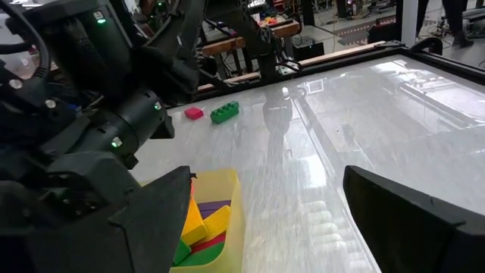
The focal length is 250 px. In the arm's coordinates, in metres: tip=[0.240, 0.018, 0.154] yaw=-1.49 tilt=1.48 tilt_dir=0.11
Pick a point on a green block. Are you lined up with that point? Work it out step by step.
Green block: at (202, 257)
Spot straight below the gripper: below the picture
Offset right in the picture ~ -0.081 m
Offset up in the picture ~ 0.070 m
Picture right, in the arm's axes = (cos(yaw), sin(yaw)) = (cos(-1.49), sin(-1.49)) = (0.081, -0.997)
Picture up, in the arm's axes = (-sin(yaw), cos(yaw)) = (0.997, 0.081)
Move = offset right * picture right + offset up * picture up = -0.081 * (0.081, -0.997) + 0.070 * (0.997, 0.081) = (0.063, 0.086) m
Goal = tip + move = (0.240, 0.018) + (0.063, 0.086) = (0.303, 0.104) m
Distance to move = sqrt(0.063**2 + 0.086**2) = 0.107 m
Lined up (within 0.02 m)? 0.107 >= 0.02, so no
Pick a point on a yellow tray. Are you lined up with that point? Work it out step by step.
Yellow tray: at (216, 185)
Spot straight below the gripper: below the picture
Offset right in the picture ~ -0.070 m
Offset up in the picture ~ 0.158 m
Picture right, in the arm's axes = (cos(yaw), sin(yaw)) = (cos(-1.49), sin(-1.49)) = (0.081, -0.997)
Picture up, in the arm's axes = (-sin(yaw), cos(yaw)) = (0.997, 0.081)
Move = offset right * picture right + offset up * picture up = -0.070 * (0.081, -0.997) + 0.158 * (0.997, 0.081) = (0.152, 0.083) m
Goal = tip + move = (0.240, 0.018) + (0.152, 0.083) = (0.392, 0.101) m
Distance to move = sqrt(0.152**2 + 0.083**2) = 0.173 m
Lined up (within 0.02 m)? 0.173 >= 0.02, so no
